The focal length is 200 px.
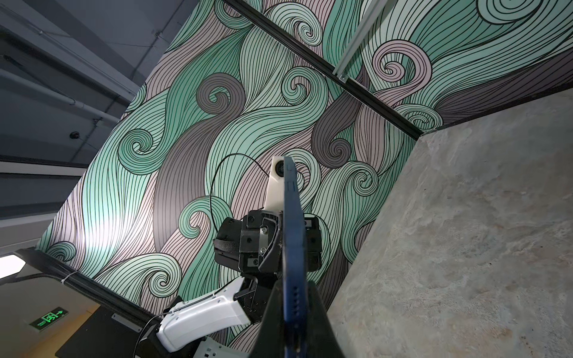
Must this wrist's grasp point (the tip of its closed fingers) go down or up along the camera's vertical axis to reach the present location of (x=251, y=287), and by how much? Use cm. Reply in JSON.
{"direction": "down", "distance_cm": 12.7}

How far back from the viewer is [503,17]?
38.3 centimetres

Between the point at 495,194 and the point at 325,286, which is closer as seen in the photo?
the point at 495,194

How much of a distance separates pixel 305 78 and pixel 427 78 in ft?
1.300

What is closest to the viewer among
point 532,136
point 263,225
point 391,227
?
point 263,225

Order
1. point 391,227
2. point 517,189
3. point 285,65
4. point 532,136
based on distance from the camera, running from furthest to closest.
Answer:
point 285,65, point 391,227, point 532,136, point 517,189

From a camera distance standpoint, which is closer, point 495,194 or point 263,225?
point 263,225

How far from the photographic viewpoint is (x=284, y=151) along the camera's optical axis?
0.751 m

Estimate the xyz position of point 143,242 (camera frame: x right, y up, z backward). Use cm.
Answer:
(-51.0, -20.9, -68.0)

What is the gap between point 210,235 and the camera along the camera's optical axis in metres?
0.710

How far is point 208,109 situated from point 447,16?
70.5 cm

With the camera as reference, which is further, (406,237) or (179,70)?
(179,70)

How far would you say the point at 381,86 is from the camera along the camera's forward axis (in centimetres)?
71.5

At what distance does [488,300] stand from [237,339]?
0.729m

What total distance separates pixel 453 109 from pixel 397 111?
0.188m

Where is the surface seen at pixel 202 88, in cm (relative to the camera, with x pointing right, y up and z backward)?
(-33.0, 29.5, -72.1)

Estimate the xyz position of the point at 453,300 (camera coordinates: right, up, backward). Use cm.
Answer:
(28.5, -20.9, -36.1)

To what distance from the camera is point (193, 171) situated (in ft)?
2.325

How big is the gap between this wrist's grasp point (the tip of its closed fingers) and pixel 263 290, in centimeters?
26.0

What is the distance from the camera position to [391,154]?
2.627ft

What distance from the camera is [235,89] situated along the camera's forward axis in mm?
735

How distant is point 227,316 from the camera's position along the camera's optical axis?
356 mm

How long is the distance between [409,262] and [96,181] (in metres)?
0.971

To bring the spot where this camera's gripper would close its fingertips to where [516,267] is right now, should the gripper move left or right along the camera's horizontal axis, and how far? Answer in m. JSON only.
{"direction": "right", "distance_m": 0.341}

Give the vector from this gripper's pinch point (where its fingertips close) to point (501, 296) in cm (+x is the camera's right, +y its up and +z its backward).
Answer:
(31.5, -12.1, -21.2)

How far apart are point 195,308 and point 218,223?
1.179 ft

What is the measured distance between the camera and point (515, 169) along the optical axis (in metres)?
0.387
